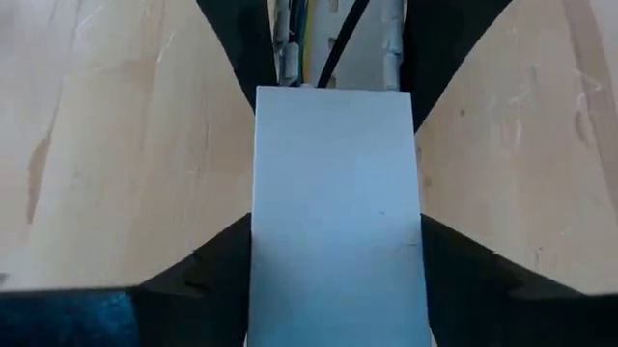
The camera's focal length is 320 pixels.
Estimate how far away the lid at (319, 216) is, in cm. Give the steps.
True size ≈ 4.7 cm
Opposite edges: (251, 216), (420, 216)
Apparent size = 420 - 251 = 169 px
Depth = focal length · true size / apparent size = 320 · 4.7 / 169 = 8.9 cm
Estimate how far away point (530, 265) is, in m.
0.128
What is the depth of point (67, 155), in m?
0.132
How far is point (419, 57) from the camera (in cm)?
9.7
